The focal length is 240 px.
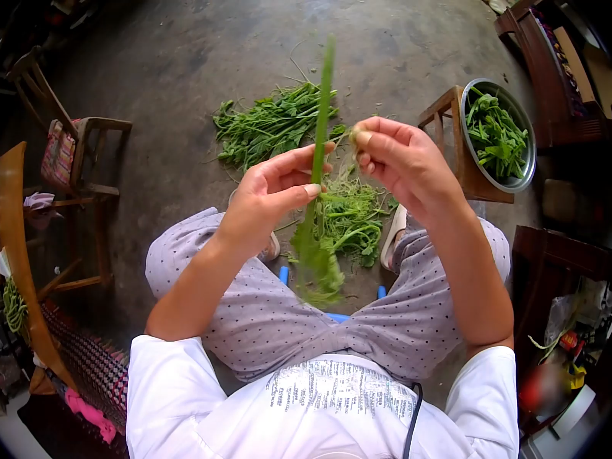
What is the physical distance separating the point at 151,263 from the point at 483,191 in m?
0.690

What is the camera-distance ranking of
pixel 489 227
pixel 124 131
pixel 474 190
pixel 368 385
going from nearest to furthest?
pixel 368 385 → pixel 489 227 → pixel 474 190 → pixel 124 131

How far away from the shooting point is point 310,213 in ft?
0.811

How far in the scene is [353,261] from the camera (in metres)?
0.777

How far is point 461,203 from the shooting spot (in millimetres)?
170

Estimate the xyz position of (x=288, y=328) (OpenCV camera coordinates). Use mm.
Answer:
(-32, 191, 426)

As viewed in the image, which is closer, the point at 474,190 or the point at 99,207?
the point at 474,190

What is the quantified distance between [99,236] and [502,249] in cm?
137.5

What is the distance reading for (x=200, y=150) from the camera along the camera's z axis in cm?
72.7

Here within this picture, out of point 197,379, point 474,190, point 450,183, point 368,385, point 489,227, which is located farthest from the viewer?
point 474,190

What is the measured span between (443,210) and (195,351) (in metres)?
0.322

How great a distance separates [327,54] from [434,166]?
0.158 metres

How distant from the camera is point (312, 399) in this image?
0.225 m

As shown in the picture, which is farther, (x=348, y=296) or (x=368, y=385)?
(x=348, y=296)

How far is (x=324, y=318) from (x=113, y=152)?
1.047 m

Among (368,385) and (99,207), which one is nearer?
(368,385)

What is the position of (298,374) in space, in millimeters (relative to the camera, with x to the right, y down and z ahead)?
(-7, 185, 261)

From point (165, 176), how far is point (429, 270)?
0.878 meters

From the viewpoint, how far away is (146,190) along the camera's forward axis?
0.769m

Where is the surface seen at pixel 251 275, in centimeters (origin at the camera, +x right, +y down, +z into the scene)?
(-10.4, 8.7, 43.6)

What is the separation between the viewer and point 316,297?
0.314 m

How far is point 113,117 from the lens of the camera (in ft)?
2.417

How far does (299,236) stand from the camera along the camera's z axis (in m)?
0.264
